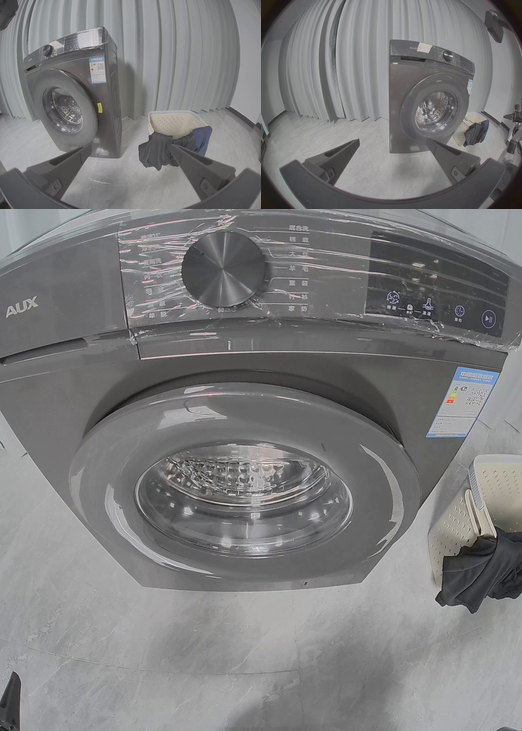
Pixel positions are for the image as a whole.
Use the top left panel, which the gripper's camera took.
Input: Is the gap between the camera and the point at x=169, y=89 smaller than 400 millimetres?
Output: No.
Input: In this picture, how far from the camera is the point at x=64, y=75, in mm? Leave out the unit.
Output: 277
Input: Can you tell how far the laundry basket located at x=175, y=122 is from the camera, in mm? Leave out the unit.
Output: 640
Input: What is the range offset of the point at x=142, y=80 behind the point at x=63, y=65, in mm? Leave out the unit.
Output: 664
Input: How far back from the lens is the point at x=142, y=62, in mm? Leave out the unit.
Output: 870
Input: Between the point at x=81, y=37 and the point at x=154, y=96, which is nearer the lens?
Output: point at x=81, y=37
